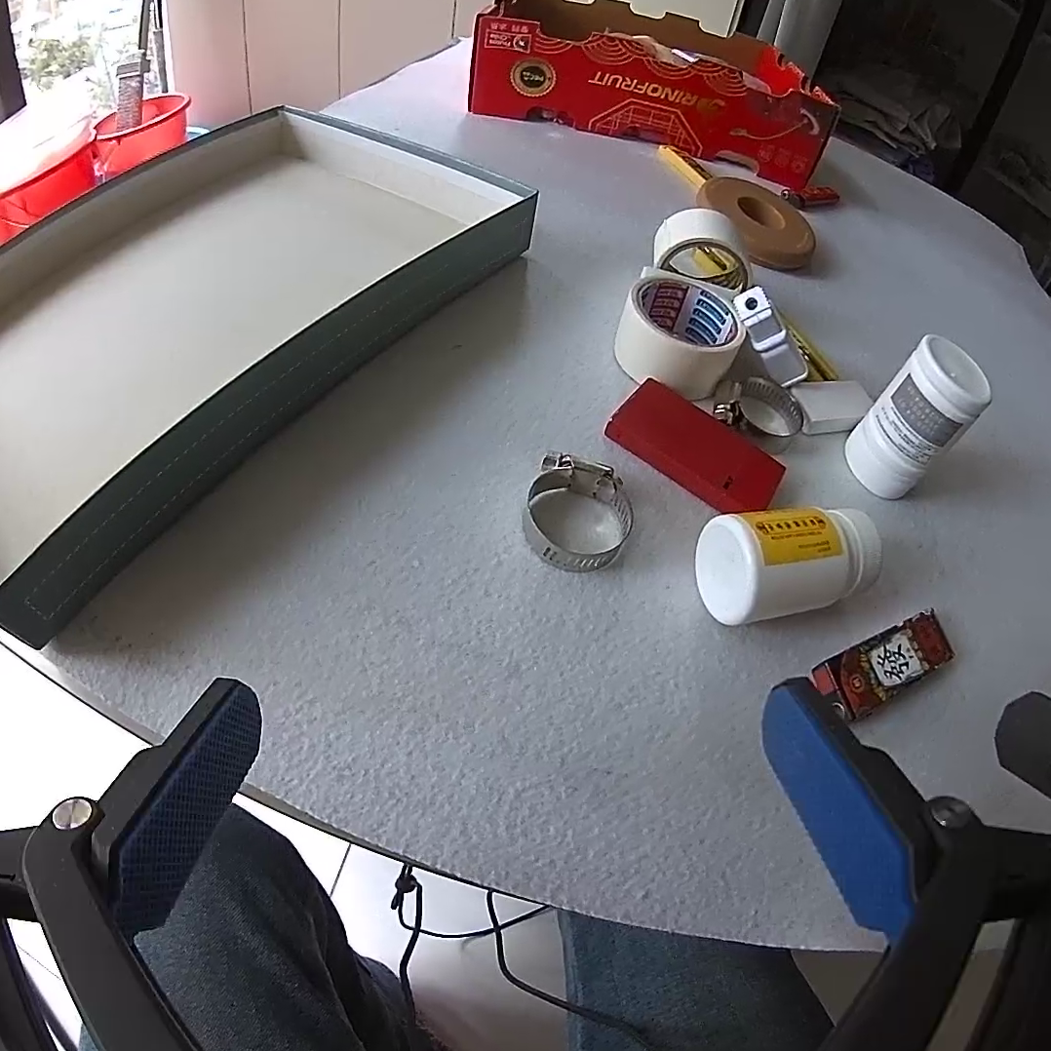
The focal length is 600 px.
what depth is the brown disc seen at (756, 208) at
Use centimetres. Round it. approx. 34 centimetres
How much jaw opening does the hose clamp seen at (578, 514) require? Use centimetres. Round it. approx. 4 centimetres
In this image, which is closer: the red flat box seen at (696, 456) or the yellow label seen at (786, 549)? the yellow label
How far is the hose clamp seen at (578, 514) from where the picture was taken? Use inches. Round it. approx. 8 inches
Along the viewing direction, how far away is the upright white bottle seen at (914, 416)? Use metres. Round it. approx. 0.20 metres
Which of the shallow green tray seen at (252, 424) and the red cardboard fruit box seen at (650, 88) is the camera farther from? the red cardboard fruit box
